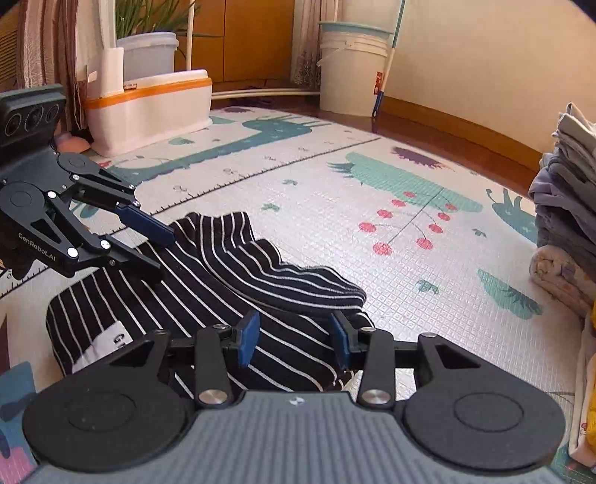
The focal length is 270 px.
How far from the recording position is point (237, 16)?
113.0cm

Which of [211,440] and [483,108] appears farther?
[483,108]

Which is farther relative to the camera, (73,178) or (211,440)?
(73,178)

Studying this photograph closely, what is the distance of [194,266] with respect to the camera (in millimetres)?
232

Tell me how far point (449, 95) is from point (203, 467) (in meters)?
1.510

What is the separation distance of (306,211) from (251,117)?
68.8cm

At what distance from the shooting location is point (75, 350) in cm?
15.6

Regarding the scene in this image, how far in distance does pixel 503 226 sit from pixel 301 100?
125.4cm

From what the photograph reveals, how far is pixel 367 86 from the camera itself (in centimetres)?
107.5

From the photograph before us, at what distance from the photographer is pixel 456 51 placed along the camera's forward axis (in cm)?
89.6

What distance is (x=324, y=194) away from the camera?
1.305 ft

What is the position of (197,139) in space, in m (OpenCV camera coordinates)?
(-0.247, -0.287, 0.645)

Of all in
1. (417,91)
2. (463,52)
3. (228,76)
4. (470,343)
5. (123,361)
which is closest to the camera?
(123,361)

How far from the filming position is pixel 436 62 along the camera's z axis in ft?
3.279

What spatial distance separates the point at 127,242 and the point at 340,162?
40.2 cm

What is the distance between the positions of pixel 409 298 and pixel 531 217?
0.414m

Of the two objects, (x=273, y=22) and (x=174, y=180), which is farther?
(x=273, y=22)

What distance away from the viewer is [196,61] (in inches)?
44.72

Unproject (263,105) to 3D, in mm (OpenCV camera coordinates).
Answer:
(-135, -655, 1127)

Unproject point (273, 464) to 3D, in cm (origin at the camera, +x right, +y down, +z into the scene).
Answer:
(-0.3, 3.6, 3.7)

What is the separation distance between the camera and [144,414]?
0.044m

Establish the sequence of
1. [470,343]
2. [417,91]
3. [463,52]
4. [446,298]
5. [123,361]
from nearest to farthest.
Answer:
1. [123,361]
2. [470,343]
3. [446,298]
4. [463,52]
5. [417,91]

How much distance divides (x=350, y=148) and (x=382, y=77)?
811mm
